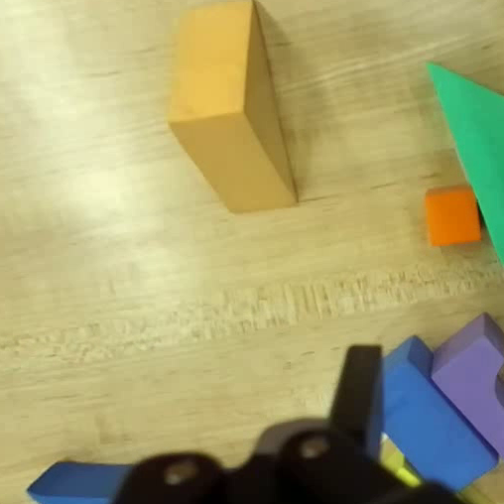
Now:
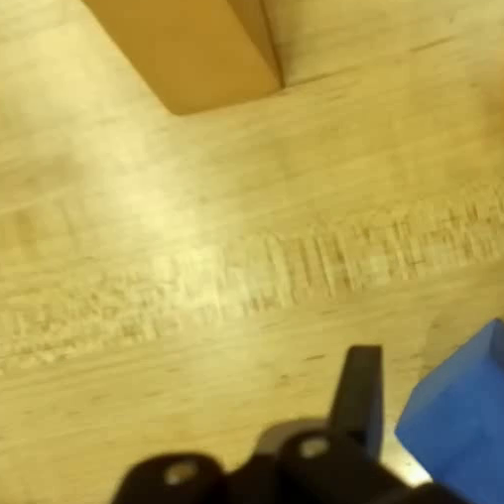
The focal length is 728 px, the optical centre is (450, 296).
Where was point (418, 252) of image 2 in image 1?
[370, 296]
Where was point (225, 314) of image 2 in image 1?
[255, 326]
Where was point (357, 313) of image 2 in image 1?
[334, 328]
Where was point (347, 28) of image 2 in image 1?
[336, 173]
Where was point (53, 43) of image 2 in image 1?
[161, 168]
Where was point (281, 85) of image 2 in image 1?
[296, 201]
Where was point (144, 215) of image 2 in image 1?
[209, 267]
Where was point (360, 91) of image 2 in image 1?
[341, 207]
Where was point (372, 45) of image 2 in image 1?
[349, 183]
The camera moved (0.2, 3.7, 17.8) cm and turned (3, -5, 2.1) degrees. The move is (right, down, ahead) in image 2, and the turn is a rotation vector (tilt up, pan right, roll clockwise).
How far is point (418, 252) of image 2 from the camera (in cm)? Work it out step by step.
Match in image 1: (370, 296)
Lens distortion: small
Corrected for the turn = (370, 296) rotated by (-3, 5, -2.1) degrees = (435, 336)
Parallax in y = 336 - 252 = 84 px
Pixels from centre = 336 - 296 = 40 px
Depth = (focal length × move down - pixels from centre × move ahead) / parallax = (728 × 3.7 - 40 × 17.8) / 84 = (2693.6 - 712) / 84 = 1981.6 / 84 = 23.6 cm
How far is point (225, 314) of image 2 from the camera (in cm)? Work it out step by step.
Match in image 1: (255, 326)
Lens distortion: small
Corrected for the turn = (255, 326) rotated by (-3, 5, -2.1) degrees = (323, 369)
Parallax in x = 323 - 225 = 98 px
Pixels from centre = 323 - 450 = -127 px
Depth = (focal length × move right - pixels from centre × move ahead) / parallax = (728 × 0.2 - (-127) × 17.8) / 98 = (145.6 - (-2260.6)) / 98 = 2406.2 / 98 = 24.6 cm
